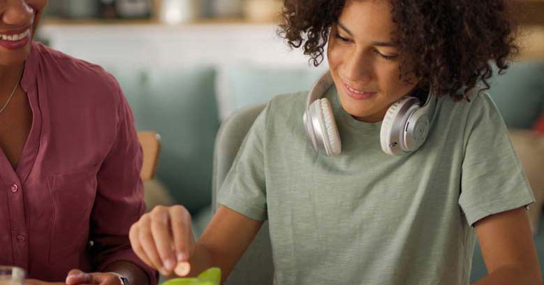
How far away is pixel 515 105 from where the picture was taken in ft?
12.5

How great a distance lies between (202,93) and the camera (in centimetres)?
361

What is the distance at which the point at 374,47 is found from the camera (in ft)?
4.21

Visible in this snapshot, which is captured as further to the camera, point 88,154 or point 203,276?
point 88,154

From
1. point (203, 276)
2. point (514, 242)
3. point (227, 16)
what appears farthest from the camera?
point (227, 16)

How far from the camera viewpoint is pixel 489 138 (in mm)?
1346

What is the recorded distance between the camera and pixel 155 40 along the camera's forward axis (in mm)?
5318

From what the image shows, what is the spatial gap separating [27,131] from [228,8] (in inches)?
163

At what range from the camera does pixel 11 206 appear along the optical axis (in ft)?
4.41

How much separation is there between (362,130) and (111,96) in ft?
1.27

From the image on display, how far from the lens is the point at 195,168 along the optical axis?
137 inches

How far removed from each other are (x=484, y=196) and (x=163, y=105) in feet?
7.70

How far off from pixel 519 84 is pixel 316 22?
254cm

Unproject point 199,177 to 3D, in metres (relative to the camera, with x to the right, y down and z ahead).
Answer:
(-0.26, 0.13, 3.48)

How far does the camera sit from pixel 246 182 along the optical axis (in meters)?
1.45

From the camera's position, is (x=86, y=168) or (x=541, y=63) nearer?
(x=86, y=168)

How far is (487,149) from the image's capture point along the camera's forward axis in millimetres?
1338

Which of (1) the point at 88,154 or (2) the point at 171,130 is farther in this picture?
(2) the point at 171,130

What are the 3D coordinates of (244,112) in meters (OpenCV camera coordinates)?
(-0.05, -0.05, 1.61)

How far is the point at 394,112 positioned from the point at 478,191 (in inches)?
6.0

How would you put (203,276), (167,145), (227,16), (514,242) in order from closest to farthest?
(203,276), (514,242), (167,145), (227,16)

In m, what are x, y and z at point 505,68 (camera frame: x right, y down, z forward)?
(0.33, -0.10, 1.38)

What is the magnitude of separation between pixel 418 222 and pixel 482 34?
0.28m
